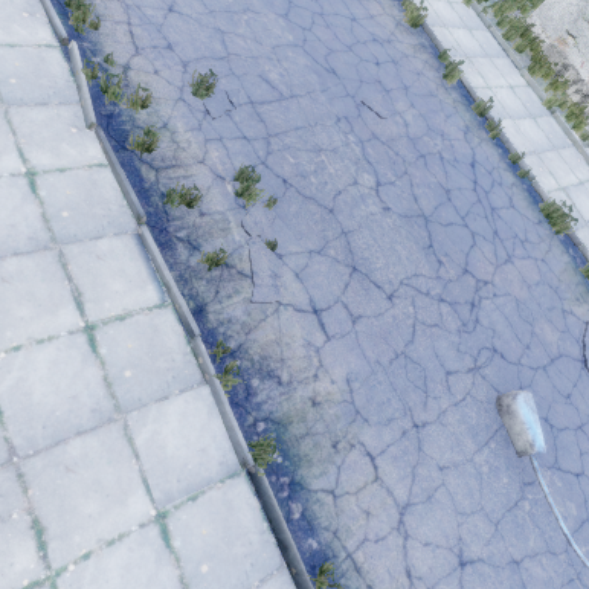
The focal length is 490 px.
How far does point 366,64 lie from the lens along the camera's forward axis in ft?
32.7

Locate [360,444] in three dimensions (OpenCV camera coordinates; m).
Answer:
(0.77, 1.81, 6.11)

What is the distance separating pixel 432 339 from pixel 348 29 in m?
6.87

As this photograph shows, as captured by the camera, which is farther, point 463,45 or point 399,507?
point 463,45

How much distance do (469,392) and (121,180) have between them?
5.66 m

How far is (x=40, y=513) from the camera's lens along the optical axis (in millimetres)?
4144

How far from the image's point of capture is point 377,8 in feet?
37.0

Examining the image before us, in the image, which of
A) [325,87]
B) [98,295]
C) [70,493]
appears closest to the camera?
[70,493]

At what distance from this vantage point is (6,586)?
3839 mm

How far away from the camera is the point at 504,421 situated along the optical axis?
7.44 metres

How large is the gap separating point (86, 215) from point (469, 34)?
39.2 feet

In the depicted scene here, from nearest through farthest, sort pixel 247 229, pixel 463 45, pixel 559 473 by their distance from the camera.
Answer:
pixel 247 229, pixel 559 473, pixel 463 45

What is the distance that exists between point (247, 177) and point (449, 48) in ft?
26.8

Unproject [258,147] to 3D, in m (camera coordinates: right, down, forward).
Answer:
(-0.58, -2.28, 7.41)

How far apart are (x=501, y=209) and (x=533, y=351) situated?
9.88 feet

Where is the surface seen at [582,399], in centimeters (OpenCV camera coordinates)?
(472, 171, 868)

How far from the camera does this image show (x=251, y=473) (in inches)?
205

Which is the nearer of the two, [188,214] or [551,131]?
[188,214]

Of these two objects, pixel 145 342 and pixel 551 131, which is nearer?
pixel 145 342

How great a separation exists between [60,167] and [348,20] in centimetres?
759

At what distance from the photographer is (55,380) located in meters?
4.63

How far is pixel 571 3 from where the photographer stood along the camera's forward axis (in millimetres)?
13844

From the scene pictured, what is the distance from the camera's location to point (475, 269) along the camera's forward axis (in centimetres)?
877
